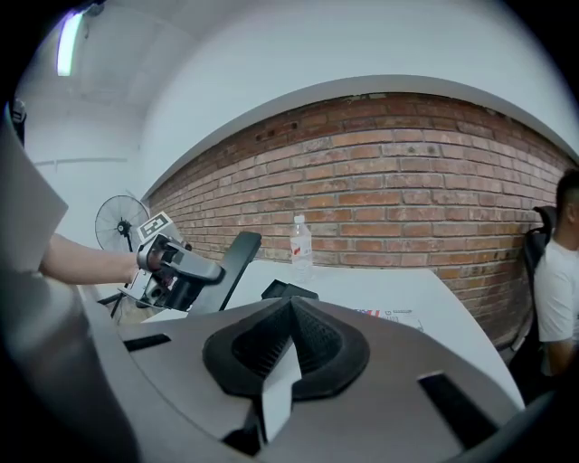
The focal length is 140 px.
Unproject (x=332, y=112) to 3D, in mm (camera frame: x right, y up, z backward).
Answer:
(172, 487, -446)

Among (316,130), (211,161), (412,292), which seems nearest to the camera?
(412,292)

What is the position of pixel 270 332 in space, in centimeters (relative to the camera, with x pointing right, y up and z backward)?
(-1.3, -6.8, -7.9)

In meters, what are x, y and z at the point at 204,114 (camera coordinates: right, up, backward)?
(-0.484, 0.659, -0.556)

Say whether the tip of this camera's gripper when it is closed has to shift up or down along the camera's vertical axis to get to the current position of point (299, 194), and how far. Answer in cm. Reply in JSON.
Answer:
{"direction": "up", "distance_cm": 20.6}

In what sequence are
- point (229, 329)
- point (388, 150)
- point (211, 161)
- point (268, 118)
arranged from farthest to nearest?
point (211, 161) → point (268, 118) → point (388, 150) → point (229, 329)

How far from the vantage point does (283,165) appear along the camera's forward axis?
0.576m

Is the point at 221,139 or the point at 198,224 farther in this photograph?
the point at 198,224

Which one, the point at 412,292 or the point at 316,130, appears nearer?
the point at 412,292

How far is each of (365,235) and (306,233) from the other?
0.243 meters

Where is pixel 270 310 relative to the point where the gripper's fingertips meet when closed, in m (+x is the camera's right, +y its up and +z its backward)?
(-0.007, -0.002, 0.020)

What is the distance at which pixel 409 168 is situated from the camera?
377 mm

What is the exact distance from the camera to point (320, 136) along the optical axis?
48.8cm

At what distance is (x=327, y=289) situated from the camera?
405 millimetres

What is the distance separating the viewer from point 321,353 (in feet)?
0.218

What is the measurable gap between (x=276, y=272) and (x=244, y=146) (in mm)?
660

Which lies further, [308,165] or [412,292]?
[308,165]

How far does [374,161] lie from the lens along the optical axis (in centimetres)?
42.6

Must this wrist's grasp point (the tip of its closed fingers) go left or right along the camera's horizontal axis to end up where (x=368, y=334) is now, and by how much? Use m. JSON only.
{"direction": "right", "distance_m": 0.047}

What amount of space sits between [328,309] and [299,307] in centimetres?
2.1

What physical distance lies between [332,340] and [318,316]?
0.056ft

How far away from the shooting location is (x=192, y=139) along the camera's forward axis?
630mm

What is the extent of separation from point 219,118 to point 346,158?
63.1cm

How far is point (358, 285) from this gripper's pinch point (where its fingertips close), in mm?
397

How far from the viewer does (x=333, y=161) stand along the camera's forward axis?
490 mm

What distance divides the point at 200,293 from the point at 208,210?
844mm

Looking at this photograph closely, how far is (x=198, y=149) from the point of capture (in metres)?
0.686
